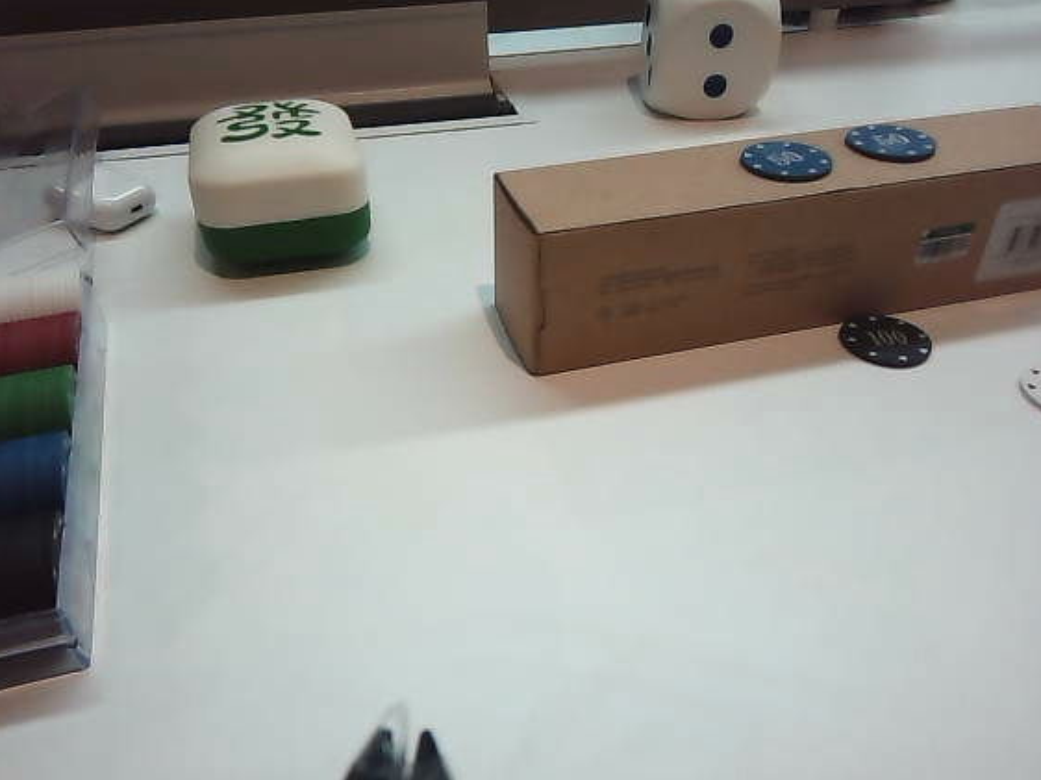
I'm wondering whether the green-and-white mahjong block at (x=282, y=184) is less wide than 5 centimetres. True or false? false
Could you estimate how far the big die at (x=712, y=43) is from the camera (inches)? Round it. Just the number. 22
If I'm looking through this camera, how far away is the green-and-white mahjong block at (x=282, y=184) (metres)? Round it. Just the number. 0.41
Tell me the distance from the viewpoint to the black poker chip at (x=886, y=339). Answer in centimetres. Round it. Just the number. 38
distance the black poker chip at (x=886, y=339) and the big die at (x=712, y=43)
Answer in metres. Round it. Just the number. 0.28
